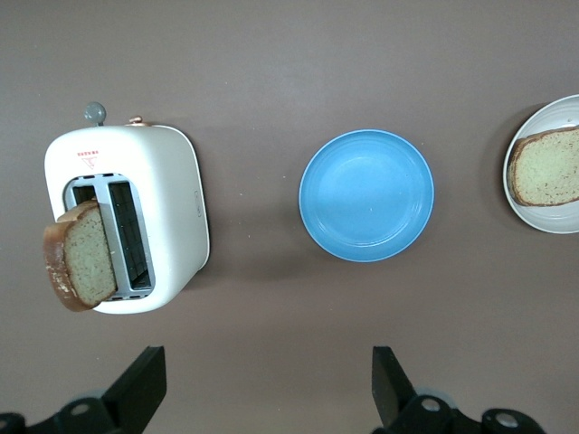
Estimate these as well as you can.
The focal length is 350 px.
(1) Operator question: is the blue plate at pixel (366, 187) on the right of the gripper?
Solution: yes
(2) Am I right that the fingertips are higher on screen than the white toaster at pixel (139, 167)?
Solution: no
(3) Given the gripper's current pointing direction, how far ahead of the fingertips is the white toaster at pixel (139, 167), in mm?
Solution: 228 mm
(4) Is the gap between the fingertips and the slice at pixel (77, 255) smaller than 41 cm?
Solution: yes
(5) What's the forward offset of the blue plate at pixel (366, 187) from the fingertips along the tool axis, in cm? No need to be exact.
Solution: 38 cm
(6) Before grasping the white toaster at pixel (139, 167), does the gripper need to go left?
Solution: yes
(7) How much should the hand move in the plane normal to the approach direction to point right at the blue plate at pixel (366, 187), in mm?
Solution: right by 122 mm, then up by 80 mm
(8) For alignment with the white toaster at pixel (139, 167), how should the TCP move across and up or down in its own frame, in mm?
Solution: left by 158 mm, then up by 101 mm
